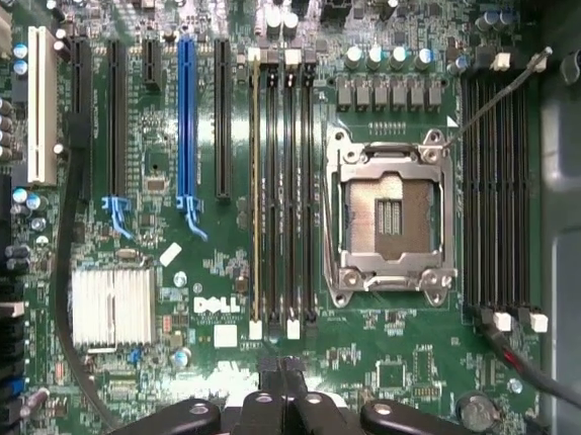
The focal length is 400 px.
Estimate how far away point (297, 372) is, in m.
0.140
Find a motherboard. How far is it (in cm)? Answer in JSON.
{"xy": [284, 201], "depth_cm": 22.9}
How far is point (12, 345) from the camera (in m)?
0.224
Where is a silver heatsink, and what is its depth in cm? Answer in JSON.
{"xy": [113, 309], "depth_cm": 22.4}
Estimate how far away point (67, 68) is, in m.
0.232
